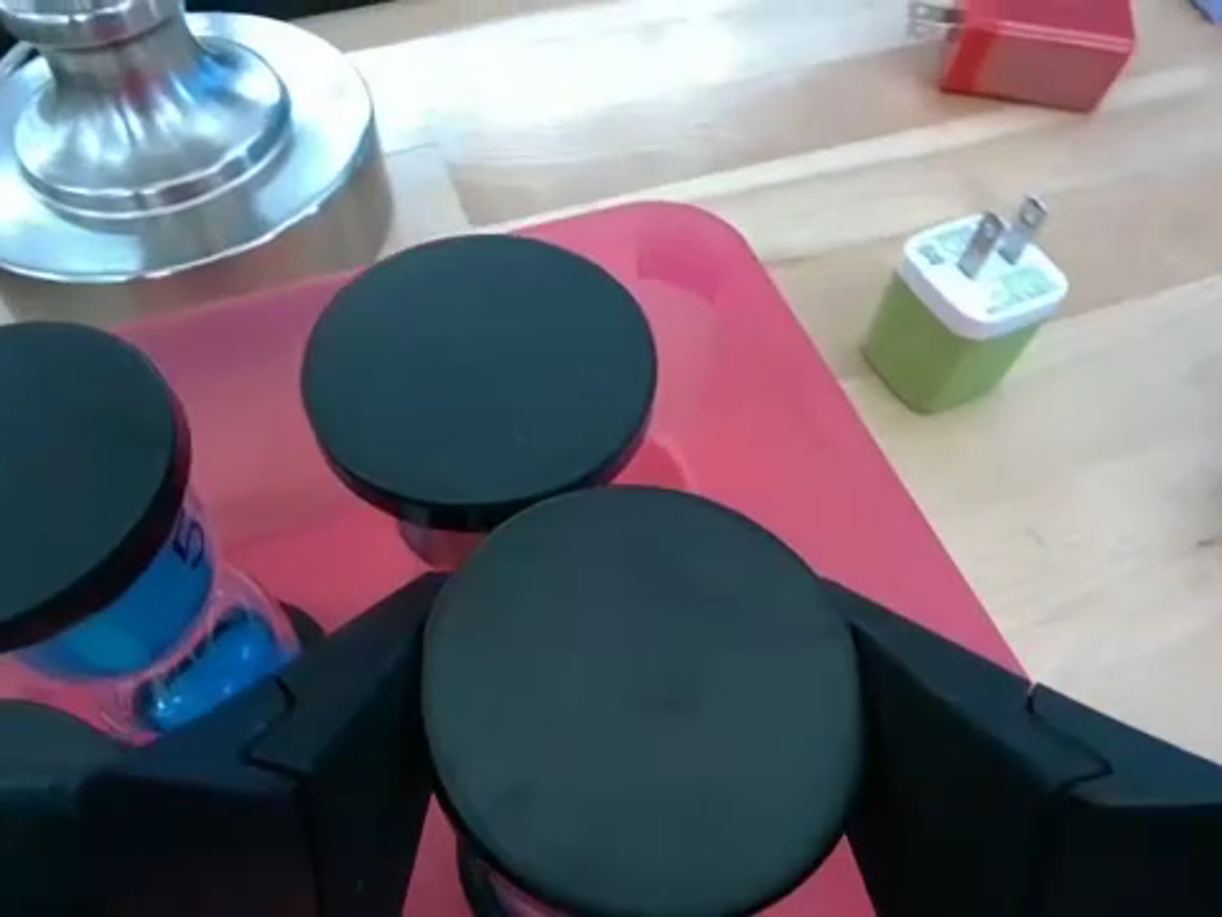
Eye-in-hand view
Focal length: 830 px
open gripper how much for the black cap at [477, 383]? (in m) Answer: 0.043 m
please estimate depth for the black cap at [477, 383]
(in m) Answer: 0.100 m
